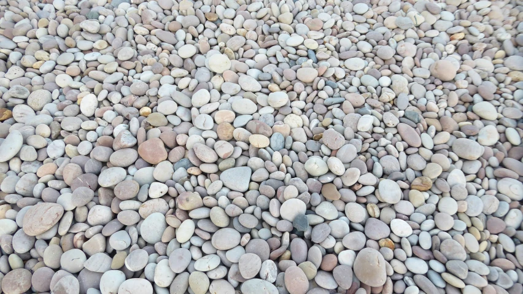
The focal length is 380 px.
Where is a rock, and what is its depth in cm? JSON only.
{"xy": [42, 218], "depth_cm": 73.1}
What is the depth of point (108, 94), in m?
0.958
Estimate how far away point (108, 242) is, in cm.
74.1
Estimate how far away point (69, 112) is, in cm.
93.0
